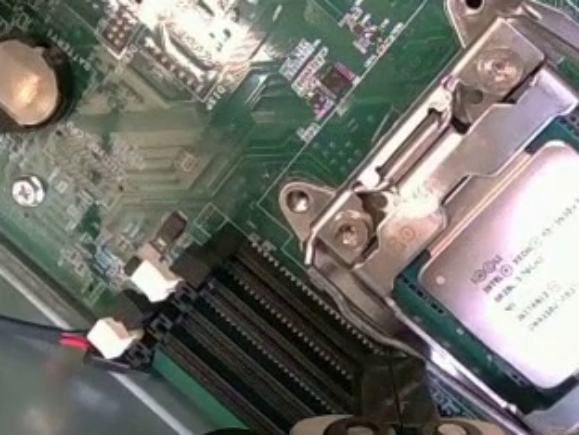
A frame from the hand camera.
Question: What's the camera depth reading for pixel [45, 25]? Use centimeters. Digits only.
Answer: 17.1

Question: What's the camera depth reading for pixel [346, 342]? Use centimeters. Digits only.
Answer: 17.1

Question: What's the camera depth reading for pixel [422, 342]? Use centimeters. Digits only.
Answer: 16.5

